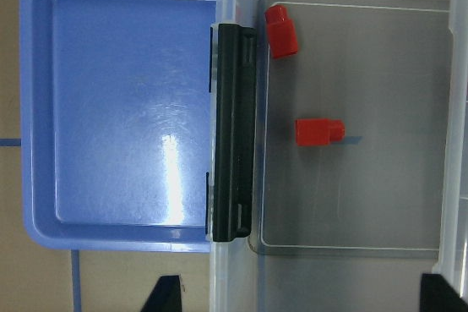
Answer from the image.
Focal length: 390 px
Q1. If the gripper picked up the blue tray at <115, 39>, would it bring it closer to the camera or farther from the camera to place it at the black latch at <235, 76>?
A1. closer

Q2. For the blue tray at <115, 39>, the stationary target, which direction must the black latch be moved horizontally in the image?
A2. left

Q3. Would a finger opening of 6 cm be too small for the black latch? True or false?
A3. false

